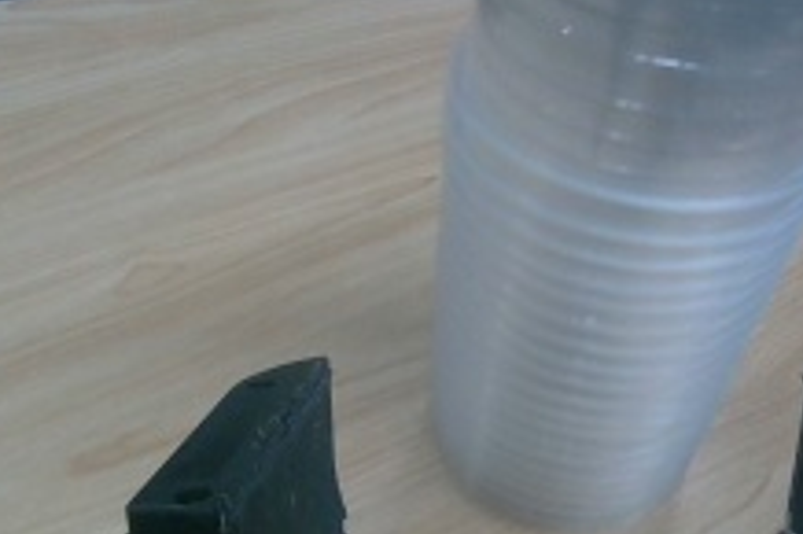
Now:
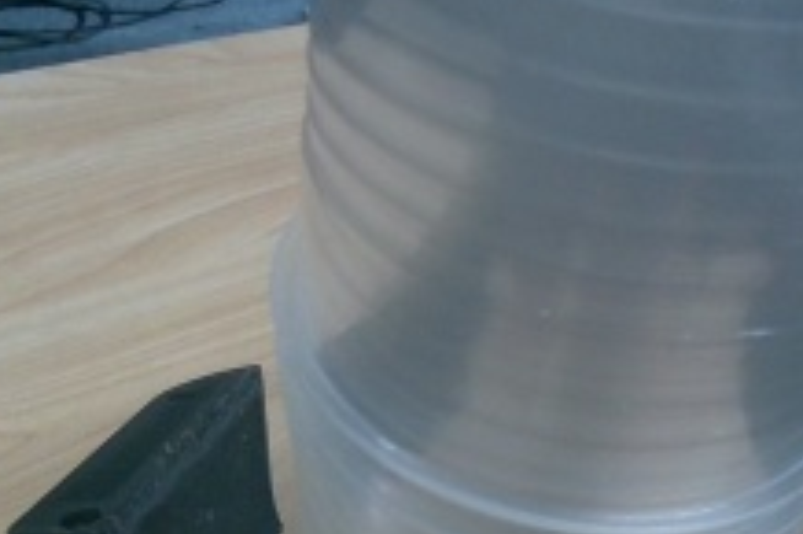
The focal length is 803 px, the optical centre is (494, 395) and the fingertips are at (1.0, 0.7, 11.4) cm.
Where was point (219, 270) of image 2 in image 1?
[314, 145]
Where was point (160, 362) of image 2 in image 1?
[277, 214]
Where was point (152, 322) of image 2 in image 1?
[266, 184]
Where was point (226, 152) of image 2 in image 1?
[305, 51]
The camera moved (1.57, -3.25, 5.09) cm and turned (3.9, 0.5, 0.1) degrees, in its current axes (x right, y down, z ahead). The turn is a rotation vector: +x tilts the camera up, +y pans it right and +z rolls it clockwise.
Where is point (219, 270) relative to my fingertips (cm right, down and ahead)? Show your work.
Match in image 1: (314, 145)
Lens distortion: small
Without the rotation = (314, 145) rotated by (-3.9, -0.5, -0.1) degrees = (310, 204)
Parallax in x = 310 - 219 = 91 px
Pixels from centre = 310 - 494 = -184 px
Depth = (focal length × move right - pixels from centre × move ahead) / parallax = (803 × 1.57 - (-184) × 5.09) / 91 = (1260.71 - (-936.56)) / 91 = 2197.27 / 91 = 24.1 cm
Right of the camera = (x - centre x) × depth / focal length = (219 - 494) × 24.1 / 803 = -8.3 cm
Down from the camera = (y - centre y) × depth / focal length = (270 - 395) × 24.1 / 803 = -3.8 cm
From the fingertips = (right, down, depth) - fingertips = (-8.3, -3.8, 24.1) - (1.0, 0.7, 11.4) = (-9.3, -4.5, 12.7) cm
Would the fingertips close on that exact spot? no
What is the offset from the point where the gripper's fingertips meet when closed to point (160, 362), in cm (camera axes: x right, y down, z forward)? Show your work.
Match in image 1: (277, 214)
Lens distortion: small
Without the rotation = (277, 214) rotated by (-3.9, -0.5, -0.1) degrees = (272, 271)
Parallax in x = 272 - 160 = 112 px
Pixels from centre = 272 - 494 = -222 px
Depth = (focal length × move right - pixels from centre × move ahead) / parallax = (803 × 1.57 - (-222) × 5.09) / 112 = (1260.71 - (-1129.98)) / 112 = 2390.69 / 112 = 21.3 cm
Right of the camera = (x - centre x) × depth / focal length = (160 - 494) × 21.3 / 803 = -8.9 cm
Down from the camera = (y - centre y) × depth / focal length = (362 - 395) × 21.3 / 803 = -0.9 cm
From the fingertips = (right, down, depth) - fingertips = (-8.9, -0.9, 21.3) - (1.0, 0.7, 11.4) = (-9.9, -1.6, 9.9) cm
Would the fingertips close on that exact spot? no
